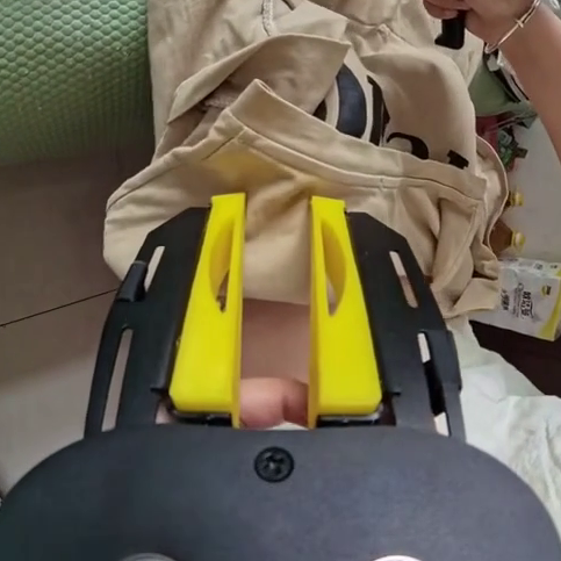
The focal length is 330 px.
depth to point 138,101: 8 inches
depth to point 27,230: 20 inches
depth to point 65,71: 6 inches
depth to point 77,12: 5 inches
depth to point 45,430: 23 inches
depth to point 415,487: 2 inches
